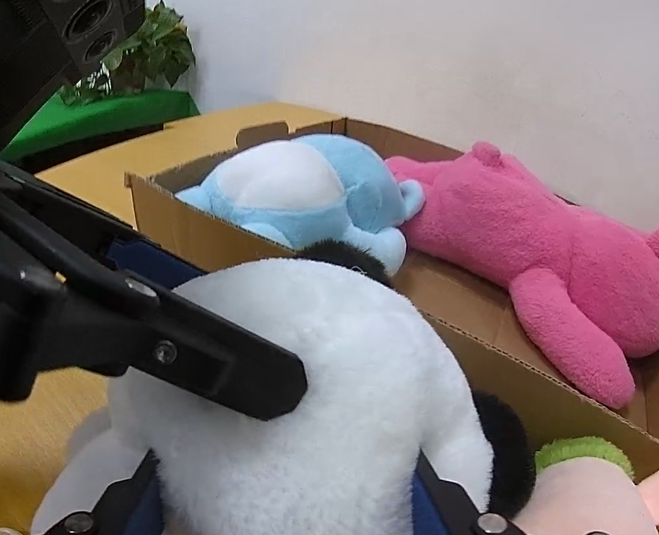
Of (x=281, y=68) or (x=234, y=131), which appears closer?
(x=234, y=131)

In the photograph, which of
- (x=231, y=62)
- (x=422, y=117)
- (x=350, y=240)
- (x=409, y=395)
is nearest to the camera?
(x=409, y=395)

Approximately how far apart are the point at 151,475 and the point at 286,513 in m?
0.04

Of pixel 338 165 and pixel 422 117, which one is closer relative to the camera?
pixel 338 165

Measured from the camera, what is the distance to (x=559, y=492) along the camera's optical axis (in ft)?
0.37

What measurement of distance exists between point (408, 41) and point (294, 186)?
73.4cm

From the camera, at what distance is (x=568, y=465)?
0.13m

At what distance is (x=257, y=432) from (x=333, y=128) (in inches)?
18.25

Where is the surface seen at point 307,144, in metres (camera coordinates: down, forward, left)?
(-0.100, 0.314, 0.016)

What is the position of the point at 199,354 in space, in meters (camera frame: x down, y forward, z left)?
(0.016, 0.072, 0.025)

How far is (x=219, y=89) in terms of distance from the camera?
111.0 centimetres

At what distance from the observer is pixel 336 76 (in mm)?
925

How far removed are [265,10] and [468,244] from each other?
0.94 metres

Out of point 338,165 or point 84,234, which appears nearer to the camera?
point 84,234

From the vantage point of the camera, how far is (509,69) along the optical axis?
717mm

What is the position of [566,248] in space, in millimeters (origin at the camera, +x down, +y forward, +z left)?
(-24, 294, -198)

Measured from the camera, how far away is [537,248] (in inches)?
11.88

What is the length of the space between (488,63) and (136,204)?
2.562ft

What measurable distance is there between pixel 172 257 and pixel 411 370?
0.09 meters

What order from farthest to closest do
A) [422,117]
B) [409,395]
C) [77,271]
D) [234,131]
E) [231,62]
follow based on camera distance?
[231,62] → [422,117] → [234,131] → [409,395] → [77,271]

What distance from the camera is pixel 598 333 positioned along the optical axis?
0.26m

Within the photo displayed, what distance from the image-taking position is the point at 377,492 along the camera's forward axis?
8.8cm

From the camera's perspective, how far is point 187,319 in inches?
2.85
